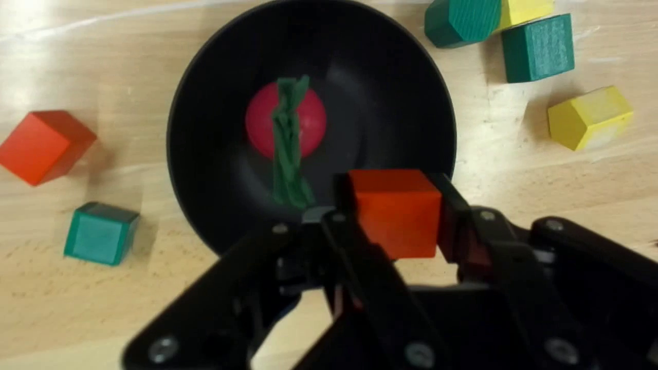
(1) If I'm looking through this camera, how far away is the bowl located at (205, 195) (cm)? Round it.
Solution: I'd say 23 centimeters.
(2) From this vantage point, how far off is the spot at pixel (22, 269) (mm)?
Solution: The depth is 267 millimeters.
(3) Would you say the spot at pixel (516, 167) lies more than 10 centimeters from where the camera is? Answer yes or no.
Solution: Yes.
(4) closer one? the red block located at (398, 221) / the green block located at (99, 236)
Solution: The red block is the nearer one.
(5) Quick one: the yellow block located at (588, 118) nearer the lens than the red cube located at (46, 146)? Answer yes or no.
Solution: No.
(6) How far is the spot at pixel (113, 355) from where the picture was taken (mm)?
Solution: Its depth is about 292 millimeters.
